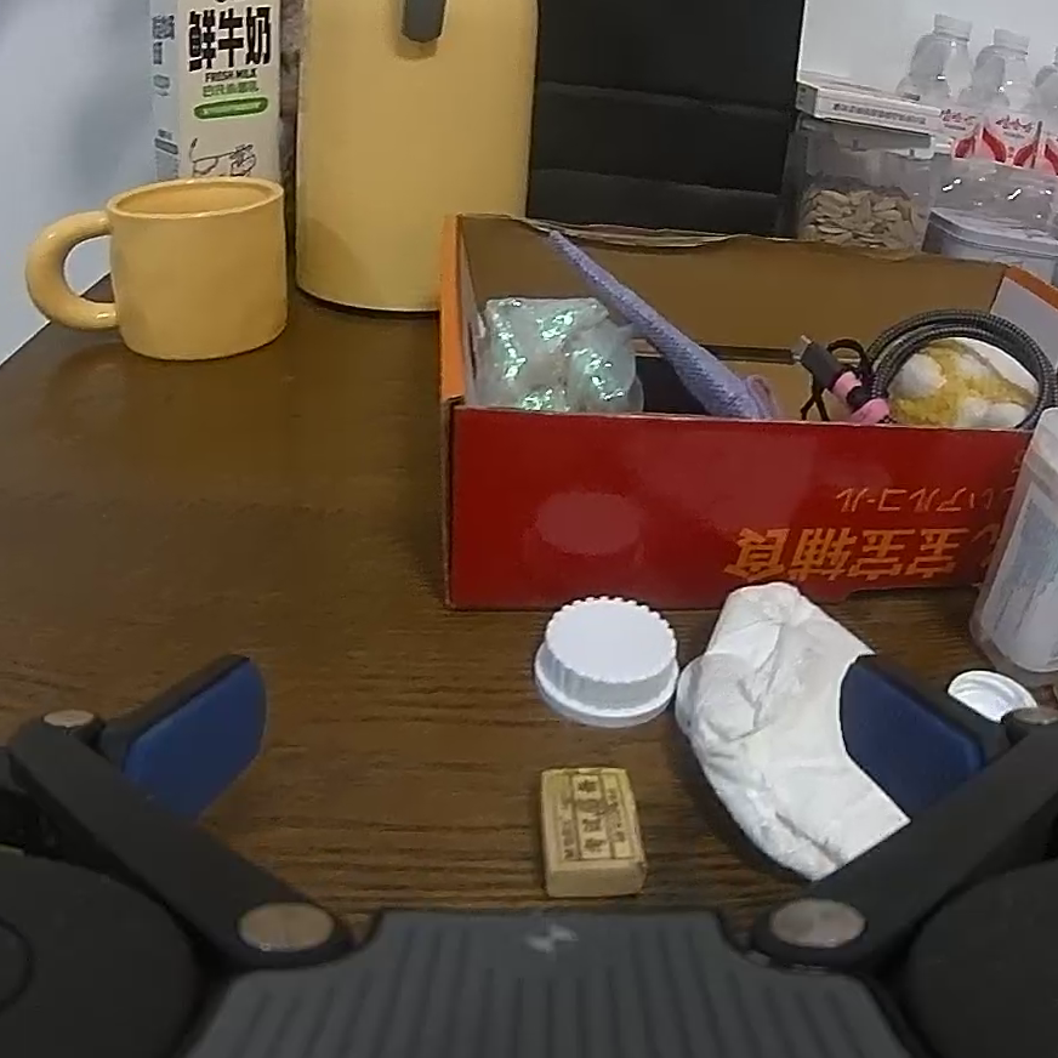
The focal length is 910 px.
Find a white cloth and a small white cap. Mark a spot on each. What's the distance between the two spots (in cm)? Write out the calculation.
White cloth: at (757, 704), depth ≈ 21.6 cm
Small white cap: at (603, 666), depth ≈ 23.7 cm
Offset across the image ≈ 3.8 cm
Depth offset = 23.7 - 21.6 = 2.1 cm
Distance = sqrt(offset across the image^2 + depth offset^2) = sqrt(3.8^2 + 2.1^2) = 4.3 cm
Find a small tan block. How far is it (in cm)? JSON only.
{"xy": [590, 819], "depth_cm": 19.5}
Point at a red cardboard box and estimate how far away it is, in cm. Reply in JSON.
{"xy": [664, 507], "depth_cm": 26.2}
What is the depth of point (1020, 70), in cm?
67.7
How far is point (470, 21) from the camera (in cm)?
44.2
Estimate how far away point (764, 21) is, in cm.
56.9
